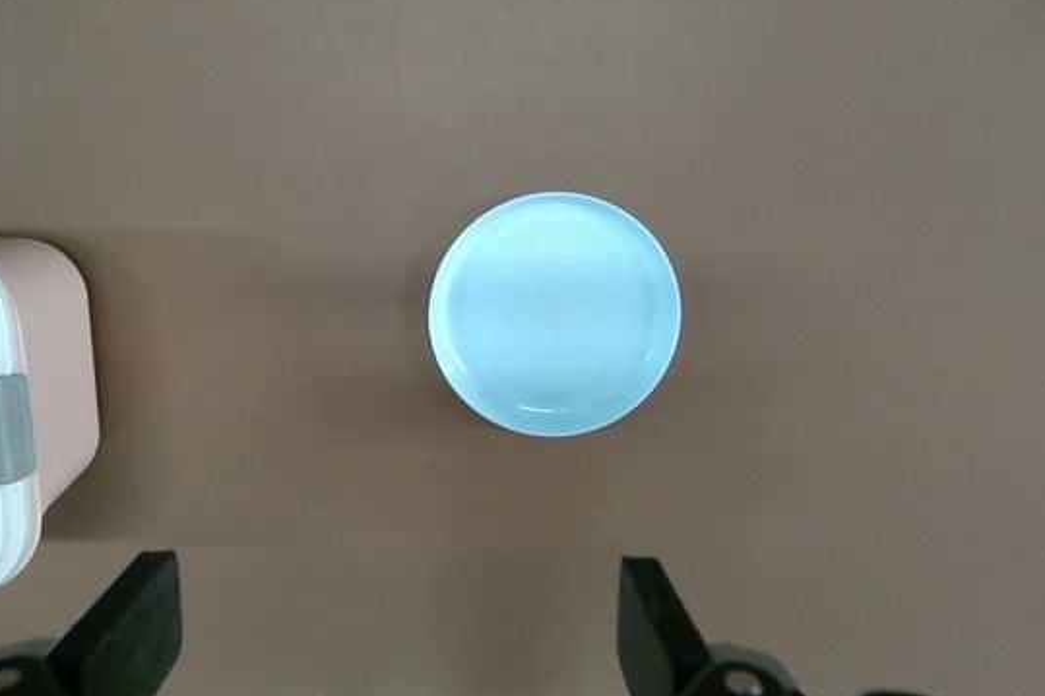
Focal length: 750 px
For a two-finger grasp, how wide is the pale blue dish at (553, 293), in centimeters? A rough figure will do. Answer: about 18 cm
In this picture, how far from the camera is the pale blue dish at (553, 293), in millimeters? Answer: about 563 mm
